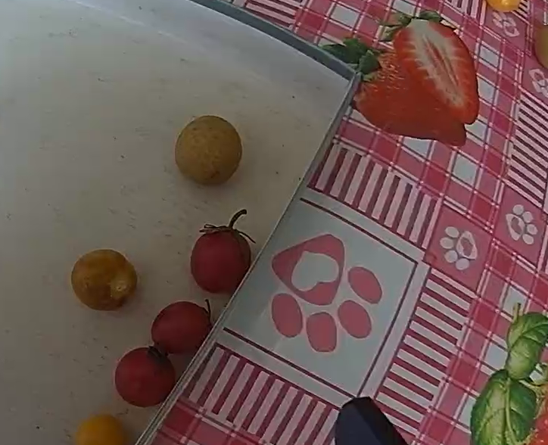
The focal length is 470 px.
Between the spot at pixel x=500, y=293 and the spot at pixel x=468, y=426, how far is it? (in metres) Format: JSON
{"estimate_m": 0.058}
Tell me how far into the scene the spot at pixel x=521, y=379 sits, measured from the camera. (in metres) Format: JSON
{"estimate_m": 0.183}
The spot at pixel x=507, y=196 — depth? (in metres) Format: JSON
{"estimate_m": 0.204}
